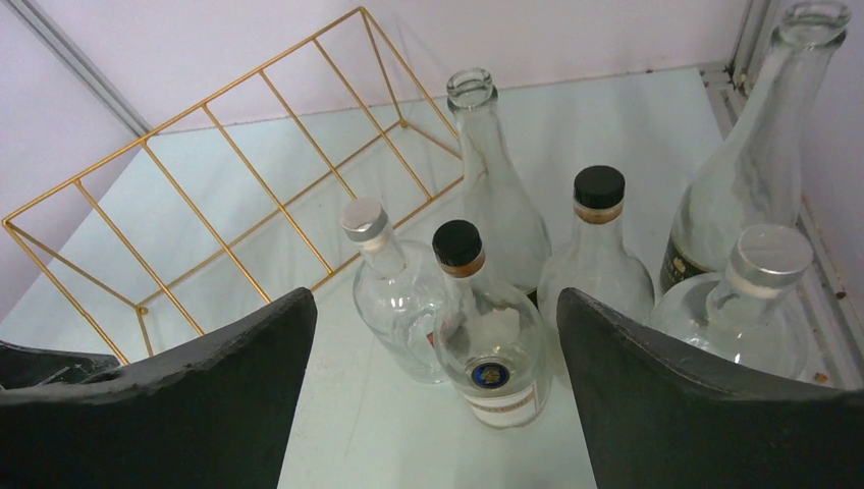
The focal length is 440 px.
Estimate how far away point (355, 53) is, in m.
0.772
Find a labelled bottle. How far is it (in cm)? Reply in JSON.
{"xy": [494, 341], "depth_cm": 30.7}
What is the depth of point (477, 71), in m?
0.276
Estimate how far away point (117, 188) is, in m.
0.882
